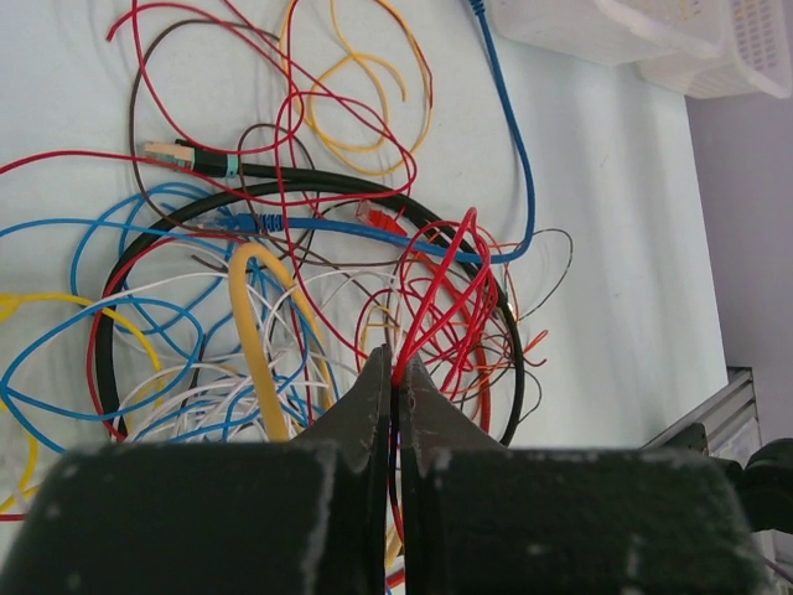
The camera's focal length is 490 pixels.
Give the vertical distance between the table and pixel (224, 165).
15 mm.
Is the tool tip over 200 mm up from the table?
No.
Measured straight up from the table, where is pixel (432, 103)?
0 mm.
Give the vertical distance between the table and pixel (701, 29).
91 mm.
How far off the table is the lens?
252 mm.
